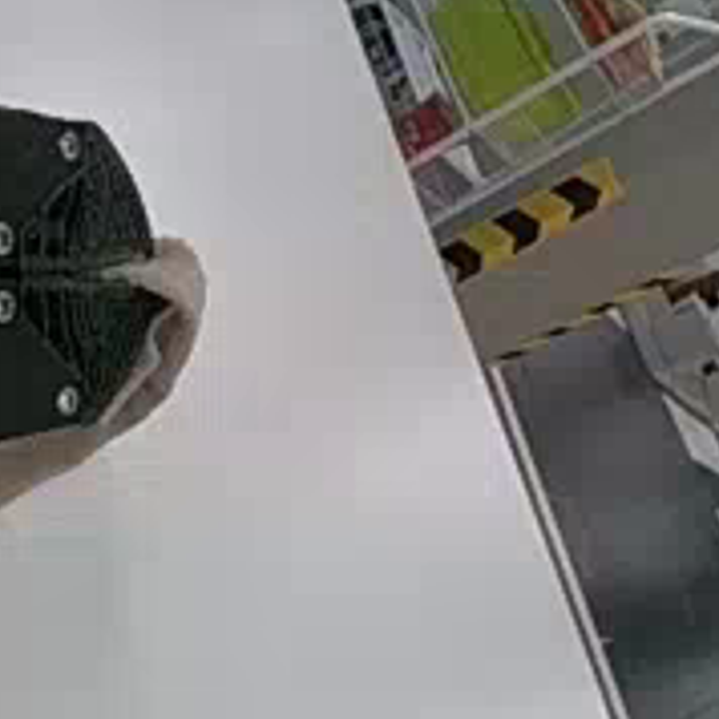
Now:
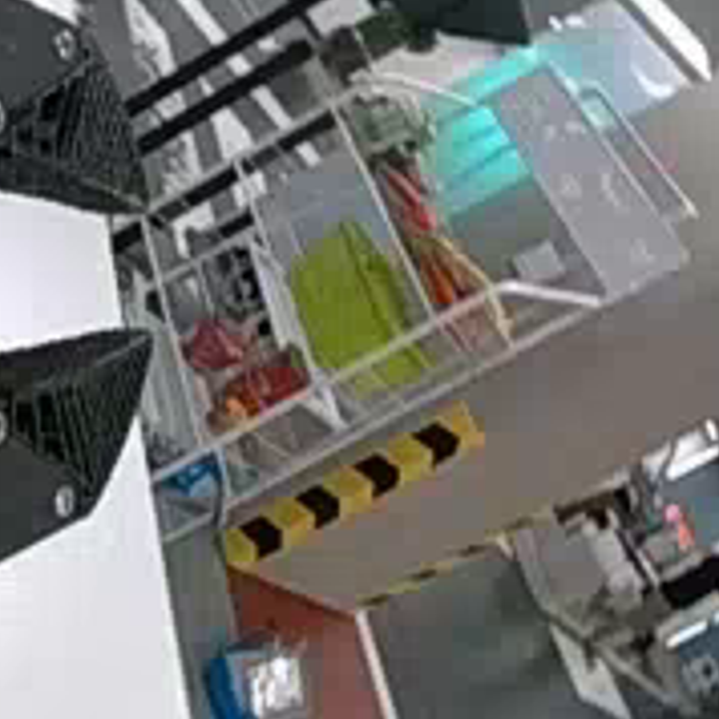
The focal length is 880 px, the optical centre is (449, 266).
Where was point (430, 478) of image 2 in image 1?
[569, 233]
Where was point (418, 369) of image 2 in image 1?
[568, 111]
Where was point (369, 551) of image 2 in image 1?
[506, 307]
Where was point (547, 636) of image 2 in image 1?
[660, 403]
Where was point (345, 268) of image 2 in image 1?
[491, 9]
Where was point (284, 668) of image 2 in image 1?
hidden
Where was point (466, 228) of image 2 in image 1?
out of view
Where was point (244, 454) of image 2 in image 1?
hidden
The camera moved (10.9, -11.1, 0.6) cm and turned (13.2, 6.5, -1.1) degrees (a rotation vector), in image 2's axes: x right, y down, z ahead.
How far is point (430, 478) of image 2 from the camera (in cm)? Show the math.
Same point in image 1: (569, 233)
Lens distortion: small
Without the rotation = (569, 233) rotated by (-13.2, -6.5, 1.1) degrees = (468, 439)
Parallax in y = 439 - 478 = -39 px
Pixels from centre = 439 - 266 = 173 px
Depth = (focal length * move down - pixels from centre * move ahead) / parallax = (880 * (-11.1) - 173 * 0.6) / (-39) = (-9768 - 103.8) / (-39) = -9871.8 / (-39) = 253.1 cm
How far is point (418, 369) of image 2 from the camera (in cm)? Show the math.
Same point in image 1: (568, 111)
Lens distortion: small
Without the rotation = (568, 111) rotated by (-13.2, -6.5, 1.1) degrees = (467, 317)
Parallax in y = 317 - 369 = -52 px
Pixels from centre = 317 - 266 = 51 px
Depth = (focal length * move down - pixels from centre * move ahead) / parallax = (880 * (-11.1) - 51 * 0.6) / (-52) = (-9768 - 30.6) / (-52) = -9798.6 / (-52) = 188.4 cm
